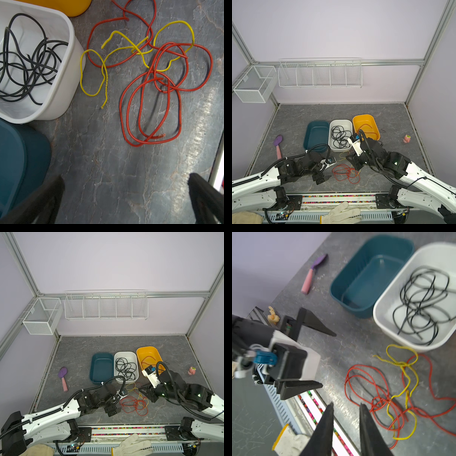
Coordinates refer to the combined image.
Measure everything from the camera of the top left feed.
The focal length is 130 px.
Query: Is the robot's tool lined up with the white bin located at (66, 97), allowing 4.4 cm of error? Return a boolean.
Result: False
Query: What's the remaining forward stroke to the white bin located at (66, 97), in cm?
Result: 13.0
